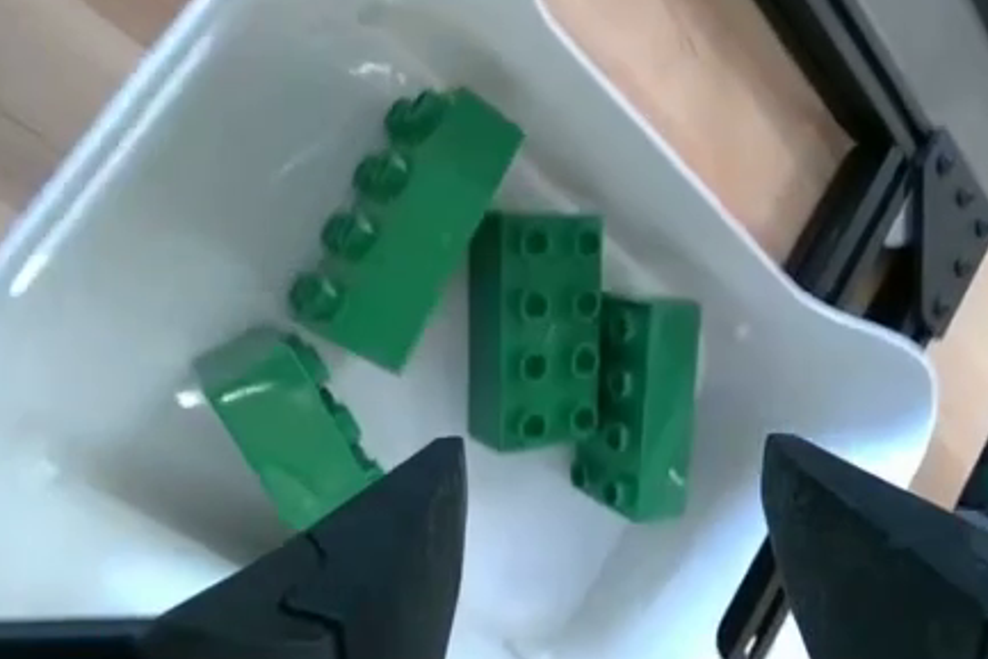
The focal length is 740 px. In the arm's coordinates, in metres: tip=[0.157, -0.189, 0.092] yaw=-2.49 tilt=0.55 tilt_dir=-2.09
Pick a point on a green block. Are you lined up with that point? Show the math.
Green block: at (363, 299)
Spot straight below the gripper: (385, 350)
Gap right in the picture ≈ -0.016 m
Gap up in the picture ≈ 0.019 m
Picture right, in the arm's axes = (cos(yaw), sin(yaw)) = (cos(-2.49), sin(-2.49)) = (-0.795, -0.606)
Picture up, in the arm's axes = (-sin(yaw), cos(yaw)) = (0.606, -0.795)
Move = gap right × picture right + gap up × picture up = -0.016 × (-0.795, -0.606) + 0.019 × (0.606, -0.795) = (0.024, -0.005) m
Goal = tip + move = (0.157, -0.189) + (0.024, -0.005) = (0.181, -0.194) m
Length of the move = √(0.024² + (-0.005)²) = 0.025 m
Lined up (within 0.02 m)? 0.025 ≥ 0.02, so no
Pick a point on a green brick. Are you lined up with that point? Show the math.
Green brick: at (293, 429)
Spot straight below the gripper: (385, 350)
Gap right in the picture ≈ -0.032 m
Gap up in the picture ≈ -0.009 m
Picture right, in the arm's axes = (cos(yaw), sin(yaw)) = (cos(-2.49), sin(-2.49)) = (-0.795, -0.606)
Picture up, in the arm's axes = (-sin(yaw), cos(yaw)) = (0.606, -0.795)
Move = gap right × picture right + gap up × picture up = -0.032 × (-0.795, -0.606) + (-0.009) × (0.606, -0.795) = (0.020, 0.027) m
Goal = tip + move = (0.157, -0.189) + (0.020, 0.027) = (0.177, -0.162) m
Length of the move = √(0.020² + 0.027²) = 0.034 m
Lined up (within 0.02 m)? 0.034 ≥ 0.02, so no
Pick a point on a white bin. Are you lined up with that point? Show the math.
White bin: at (49, 493)
Spot straight below the gripper: (385, 350)
Gap right in the picture ≈ -0.081 m
Gap up in the picture ≈ -0.027 m
Picture right, in the arm's axes = (cos(yaw), sin(yaw)) = (cos(-2.49), sin(-2.49)) = (-0.795, -0.606)
Picture up, in the arm's axes = (-sin(yaw), cos(yaw)) = (0.606, -0.795)
Move = gap right × picture right + gap up × picture up = -0.081 × (-0.795, -0.606) + (-0.027) × (0.606, -0.795) = (0.048, 0.071) m
Goal = tip + move = (0.157, -0.189) + (0.048, 0.071) = (0.205, -0.118) m
Length of the move = √(0.048² + 0.071²) = 0.086 m
Lined up (within 0.02 m)? 0.086 ≥ 0.02, so no
